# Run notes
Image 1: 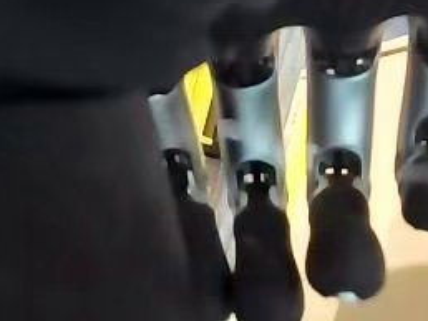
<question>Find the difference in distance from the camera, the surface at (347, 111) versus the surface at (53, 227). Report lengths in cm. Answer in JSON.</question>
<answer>{"estimate_cm": 5.4}</answer>
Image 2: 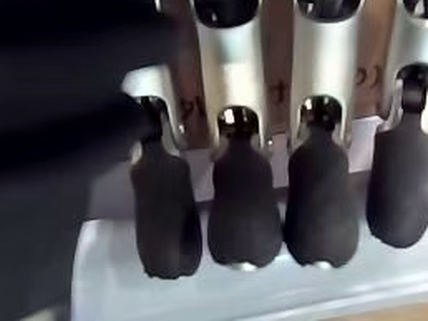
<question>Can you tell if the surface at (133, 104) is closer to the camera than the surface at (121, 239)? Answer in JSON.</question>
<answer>{"estimate": true}</answer>
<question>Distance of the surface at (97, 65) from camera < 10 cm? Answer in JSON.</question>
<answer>{"estimate": true}</answer>
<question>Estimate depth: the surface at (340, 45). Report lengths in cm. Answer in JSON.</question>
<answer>{"estimate_cm": 9.9}</answer>
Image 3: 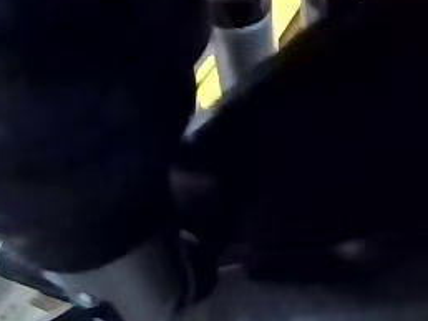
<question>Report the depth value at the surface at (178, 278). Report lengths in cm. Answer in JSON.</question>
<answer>{"estimate_cm": 11.2}</answer>
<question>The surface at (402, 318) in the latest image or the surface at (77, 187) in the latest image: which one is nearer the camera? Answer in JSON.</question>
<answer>{"estimate": "surface at (77, 187) in the latest image"}</answer>
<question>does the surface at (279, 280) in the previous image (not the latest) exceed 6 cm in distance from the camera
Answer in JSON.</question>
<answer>{"estimate": true}</answer>
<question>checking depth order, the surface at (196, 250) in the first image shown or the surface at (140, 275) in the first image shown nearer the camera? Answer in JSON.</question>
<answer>{"estimate": "surface at (140, 275) in the first image shown"}</answer>
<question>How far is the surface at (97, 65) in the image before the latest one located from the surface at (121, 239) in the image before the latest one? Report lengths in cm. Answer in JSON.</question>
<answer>{"estimate_cm": 8.0}</answer>
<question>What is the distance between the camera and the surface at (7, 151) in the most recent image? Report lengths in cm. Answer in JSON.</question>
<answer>{"estimate_cm": 6.9}</answer>
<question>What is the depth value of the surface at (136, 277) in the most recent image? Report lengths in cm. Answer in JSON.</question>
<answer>{"estimate_cm": 10.3}</answer>
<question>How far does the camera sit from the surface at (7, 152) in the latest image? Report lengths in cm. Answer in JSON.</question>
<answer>{"estimate_cm": 6.9}</answer>
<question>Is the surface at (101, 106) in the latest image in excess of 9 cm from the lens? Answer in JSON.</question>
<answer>{"estimate": false}</answer>
